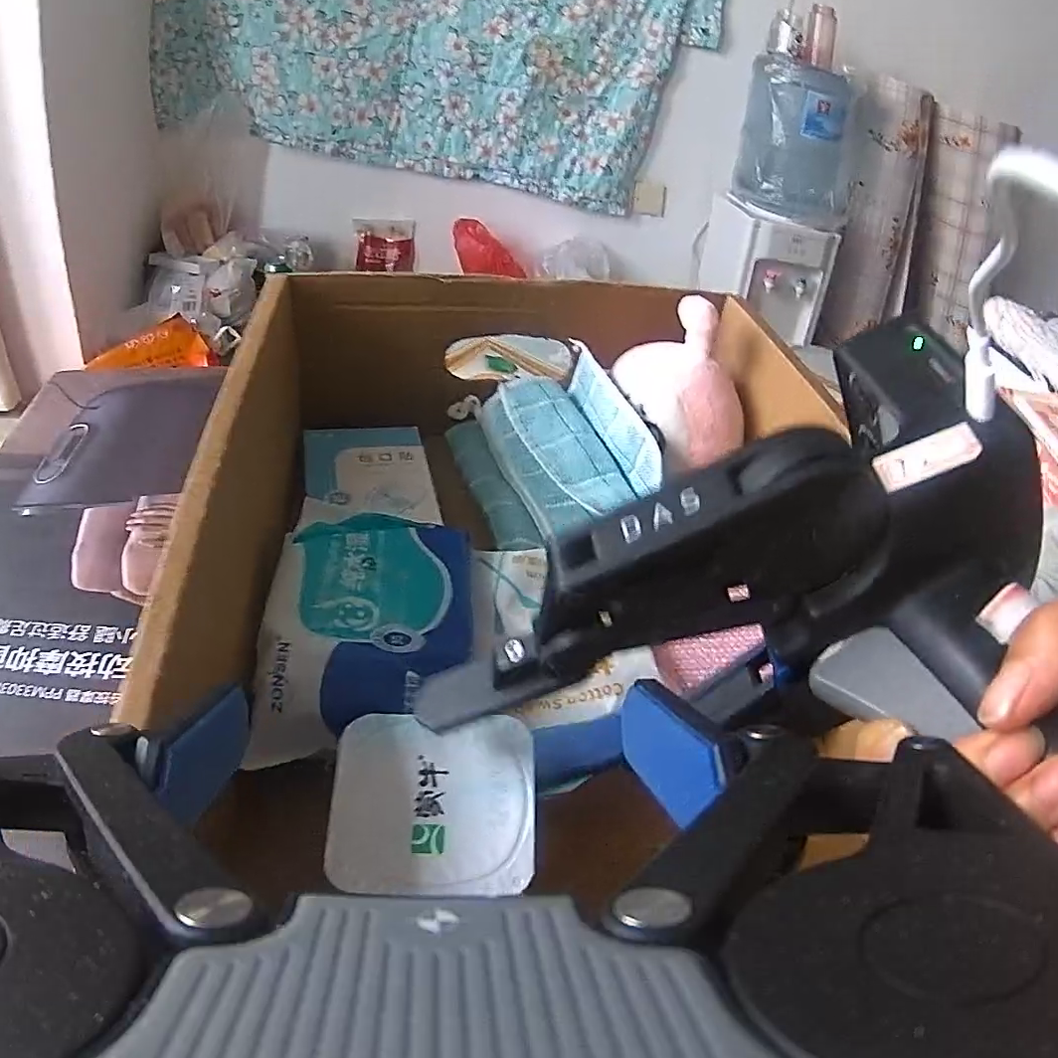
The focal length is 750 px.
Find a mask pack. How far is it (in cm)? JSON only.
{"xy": [369, 467], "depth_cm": 42.0}
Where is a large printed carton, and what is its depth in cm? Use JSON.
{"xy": [31, 557], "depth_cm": 46.1}
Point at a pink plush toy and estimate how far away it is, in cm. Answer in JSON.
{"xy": [692, 398], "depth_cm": 38.7}
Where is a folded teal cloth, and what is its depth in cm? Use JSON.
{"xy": [558, 457], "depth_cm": 40.8}
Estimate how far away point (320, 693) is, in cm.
27.5
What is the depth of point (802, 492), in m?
0.173
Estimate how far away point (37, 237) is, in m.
1.218
